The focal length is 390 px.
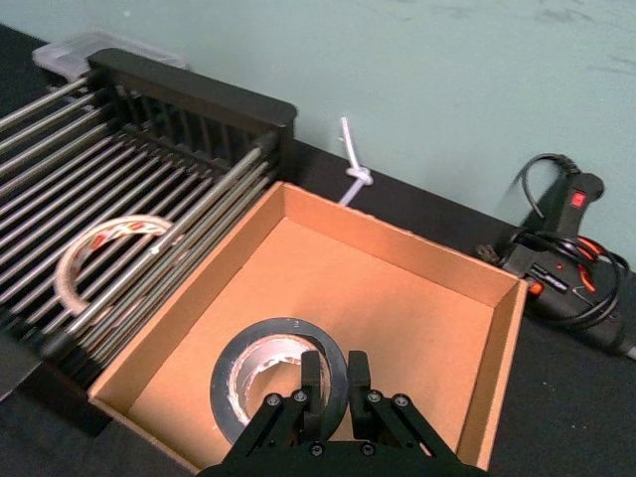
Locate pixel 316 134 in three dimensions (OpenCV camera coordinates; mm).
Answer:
(-4, -118, 422)

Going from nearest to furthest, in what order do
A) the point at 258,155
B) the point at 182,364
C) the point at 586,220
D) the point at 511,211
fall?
the point at 182,364
the point at 258,155
the point at 586,220
the point at 511,211

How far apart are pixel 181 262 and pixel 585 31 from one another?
11.77 inches

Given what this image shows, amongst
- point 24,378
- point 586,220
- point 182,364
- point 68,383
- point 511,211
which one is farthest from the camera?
point 511,211

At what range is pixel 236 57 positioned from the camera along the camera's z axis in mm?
411

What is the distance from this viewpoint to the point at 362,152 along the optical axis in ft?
1.321

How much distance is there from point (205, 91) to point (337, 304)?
0.204 meters

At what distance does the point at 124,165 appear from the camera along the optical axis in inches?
14.63

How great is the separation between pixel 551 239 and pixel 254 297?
0.721ft

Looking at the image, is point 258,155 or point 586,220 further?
point 586,220

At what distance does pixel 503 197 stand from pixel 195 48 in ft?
1.185

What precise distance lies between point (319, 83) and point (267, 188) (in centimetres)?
12.8

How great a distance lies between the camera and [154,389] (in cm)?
25.0

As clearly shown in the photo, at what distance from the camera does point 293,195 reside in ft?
1.070

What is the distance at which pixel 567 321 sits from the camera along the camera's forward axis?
0.268 meters

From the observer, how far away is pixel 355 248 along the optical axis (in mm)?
330

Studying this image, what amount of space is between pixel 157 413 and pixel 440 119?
0.309 meters

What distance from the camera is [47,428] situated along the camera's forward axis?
0.768 feet

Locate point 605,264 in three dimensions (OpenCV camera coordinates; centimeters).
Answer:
(24.2, 1.7, 32.8)

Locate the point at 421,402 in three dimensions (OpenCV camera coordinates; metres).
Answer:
(0.065, 0.102, 0.250)

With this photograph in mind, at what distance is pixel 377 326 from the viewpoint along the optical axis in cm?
28.4

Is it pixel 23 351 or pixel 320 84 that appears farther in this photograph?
pixel 320 84

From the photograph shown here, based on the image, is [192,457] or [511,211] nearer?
[192,457]
